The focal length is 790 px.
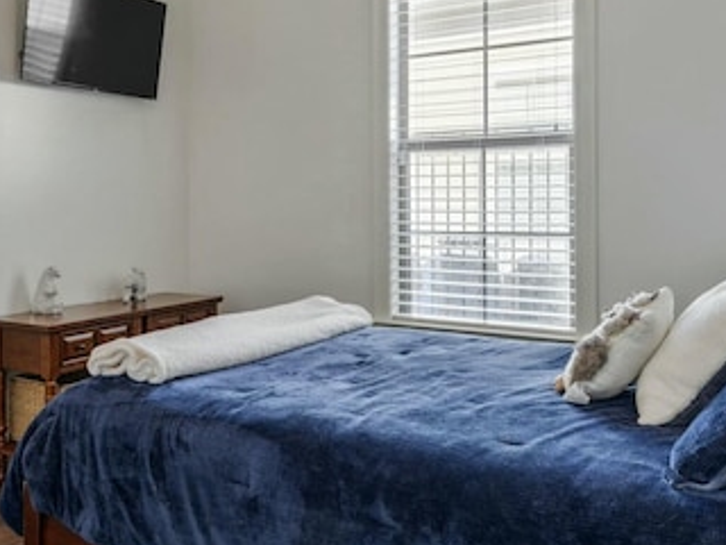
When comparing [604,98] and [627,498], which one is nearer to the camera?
[627,498]

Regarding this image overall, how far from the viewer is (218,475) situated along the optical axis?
185cm

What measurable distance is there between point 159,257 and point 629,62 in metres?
2.57

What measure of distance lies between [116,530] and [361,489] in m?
0.71

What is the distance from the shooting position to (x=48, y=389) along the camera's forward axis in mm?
3180

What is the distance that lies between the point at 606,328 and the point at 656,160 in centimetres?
150

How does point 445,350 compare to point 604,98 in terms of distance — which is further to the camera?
point 604,98

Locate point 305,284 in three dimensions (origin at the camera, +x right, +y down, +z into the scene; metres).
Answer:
(-0.32, 0.06, 4.22)

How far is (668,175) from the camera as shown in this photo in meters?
3.38

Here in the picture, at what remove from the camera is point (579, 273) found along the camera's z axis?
3.57 metres

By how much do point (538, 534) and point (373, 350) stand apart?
1272 mm

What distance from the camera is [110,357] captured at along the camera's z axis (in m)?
2.21

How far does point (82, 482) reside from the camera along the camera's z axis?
2.05 metres

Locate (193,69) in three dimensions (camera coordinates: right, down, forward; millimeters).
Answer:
(-995, -1194, 4457)

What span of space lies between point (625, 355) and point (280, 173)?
8.26 ft

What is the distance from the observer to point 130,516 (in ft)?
6.47

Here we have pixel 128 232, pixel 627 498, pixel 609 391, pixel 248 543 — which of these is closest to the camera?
pixel 627 498

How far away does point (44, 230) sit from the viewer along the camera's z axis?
11.7ft

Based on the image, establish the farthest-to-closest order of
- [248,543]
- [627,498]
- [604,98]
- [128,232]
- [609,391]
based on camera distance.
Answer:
1. [128,232]
2. [604,98]
3. [609,391]
4. [248,543]
5. [627,498]

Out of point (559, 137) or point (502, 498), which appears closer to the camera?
point (502, 498)

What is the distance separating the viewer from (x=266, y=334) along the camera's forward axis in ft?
8.62

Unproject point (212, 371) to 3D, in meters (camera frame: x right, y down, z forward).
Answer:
(-0.45, 0.29, 2.31)

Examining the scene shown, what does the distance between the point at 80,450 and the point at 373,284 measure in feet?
7.07
